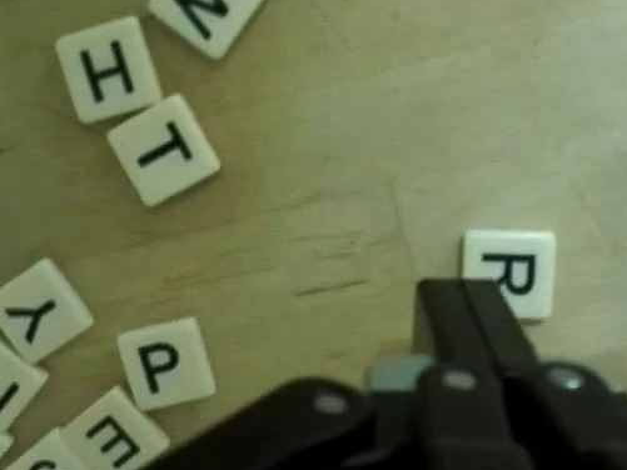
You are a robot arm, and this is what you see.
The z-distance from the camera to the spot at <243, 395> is 0.21 metres.
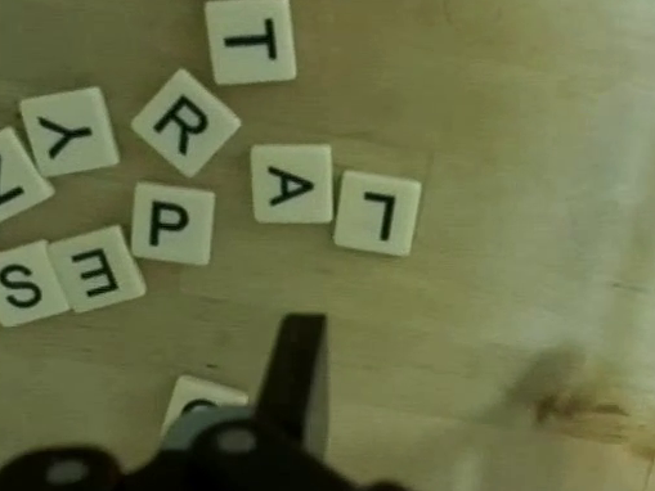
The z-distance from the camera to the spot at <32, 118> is 0.22 metres.
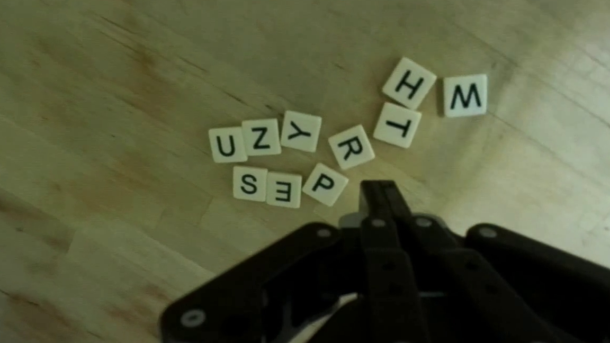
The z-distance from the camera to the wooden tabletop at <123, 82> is 0.21 metres.
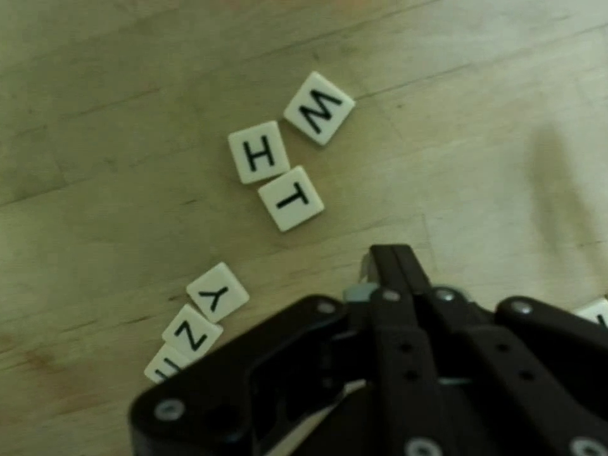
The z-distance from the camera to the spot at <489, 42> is 0.16 metres.
